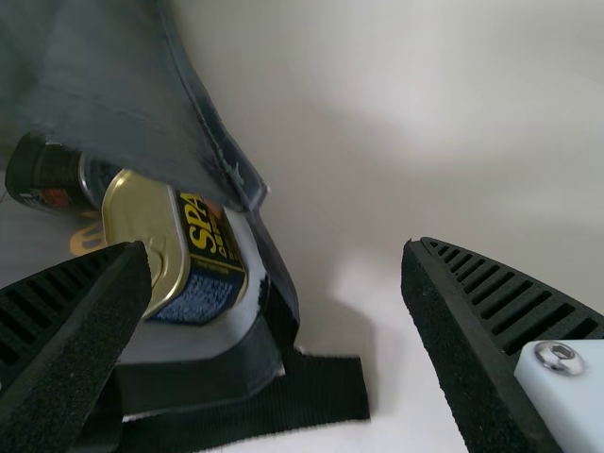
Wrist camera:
Estimate how far pixel 449,290 lies from pixel 276,411 in the physical scene. (Unit: metres) Just the number.
0.123

Along the viewing direction, how far away is pixel 471,50 (metres)? Just the number.
0.176

What's the depth to pixel 259,160 (metres)? Just the number.
0.232

Estimate the distance between the camera and pixel 276,411. (Unit: metres) Just the number.
0.174

Between pixel 259,160 and pixel 519,130, what's the distance (metres)? Just the number.
0.142

Please verify whether the lens is less than 0.05 m from pixel 449,290.
no

Could you tell me how far apart pixel 134,315 and pixel 471,50 really are (metres)? Just the number.
0.183

Where along the depth axis is pixel 301,41, counting from the camera (metres)? Just the number.
0.243

